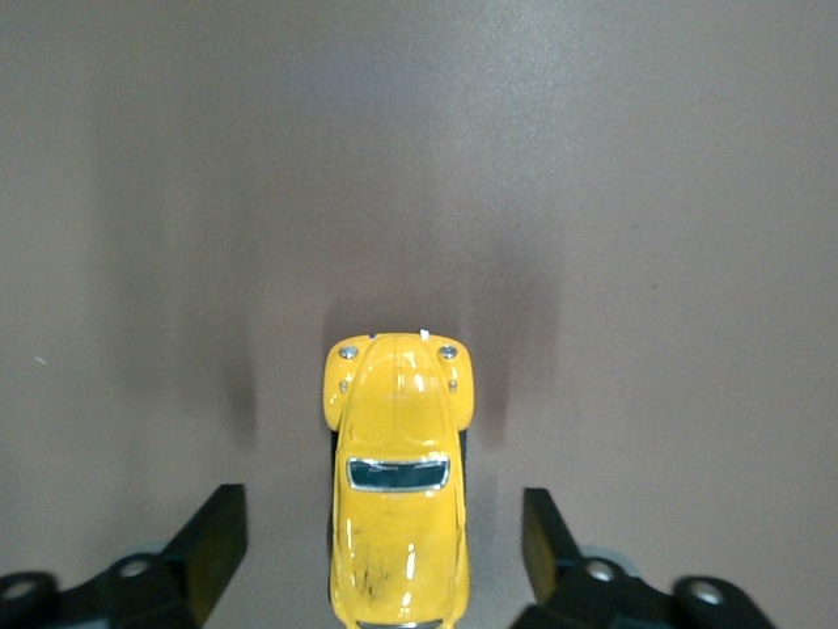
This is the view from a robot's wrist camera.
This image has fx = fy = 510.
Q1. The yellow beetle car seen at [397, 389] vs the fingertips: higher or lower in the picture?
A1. In the picture, the yellow beetle car seen at [397, 389] appears higher than the fingertips.

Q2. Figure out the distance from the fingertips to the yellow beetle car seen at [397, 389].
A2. 4.2 cm, roughly.

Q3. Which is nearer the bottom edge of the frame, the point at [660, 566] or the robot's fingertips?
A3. The point at [660, 566] is nearer the bottom of the frame than the robot's fingertips.

